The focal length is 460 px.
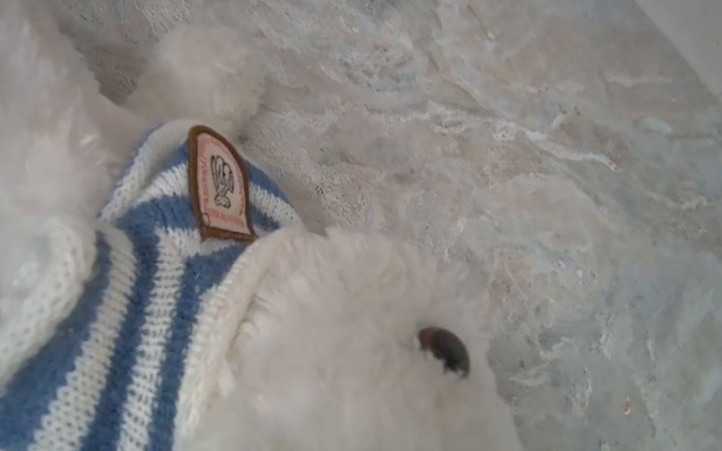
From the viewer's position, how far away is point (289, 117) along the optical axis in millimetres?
320

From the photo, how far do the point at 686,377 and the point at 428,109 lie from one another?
0.890 ft

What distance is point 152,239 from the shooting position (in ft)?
0.342

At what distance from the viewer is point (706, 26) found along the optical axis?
0.527 meters

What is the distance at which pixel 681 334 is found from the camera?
40.5 centimetres

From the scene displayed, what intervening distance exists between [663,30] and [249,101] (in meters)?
0.437

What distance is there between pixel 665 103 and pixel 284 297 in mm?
487

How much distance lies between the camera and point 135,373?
8.5 cm

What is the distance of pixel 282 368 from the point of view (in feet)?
0.302

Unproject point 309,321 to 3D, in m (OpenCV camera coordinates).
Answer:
(-0.012, 0.021, 0.103)

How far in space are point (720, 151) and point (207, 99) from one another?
1.541 feet

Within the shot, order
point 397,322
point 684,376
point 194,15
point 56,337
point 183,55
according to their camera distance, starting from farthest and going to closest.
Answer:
point 684,376, point 194,15, point 183,55, point 397,322, point 56,337

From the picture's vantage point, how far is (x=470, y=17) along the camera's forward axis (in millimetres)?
423

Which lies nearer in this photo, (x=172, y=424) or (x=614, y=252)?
(x=172, y=424)

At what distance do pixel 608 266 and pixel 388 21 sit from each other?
24.5cm

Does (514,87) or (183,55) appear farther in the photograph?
(514,87)

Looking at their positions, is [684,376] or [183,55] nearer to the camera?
[183,55]

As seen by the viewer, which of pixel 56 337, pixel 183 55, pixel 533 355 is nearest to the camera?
pixel 56 337

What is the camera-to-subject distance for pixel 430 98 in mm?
377

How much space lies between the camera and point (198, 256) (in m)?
0.108

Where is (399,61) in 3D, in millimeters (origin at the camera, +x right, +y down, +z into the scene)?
(24, -113, 376)

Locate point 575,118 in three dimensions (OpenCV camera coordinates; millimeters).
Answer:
(170, -78, 434)

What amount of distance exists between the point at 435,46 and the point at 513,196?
126 millimetres
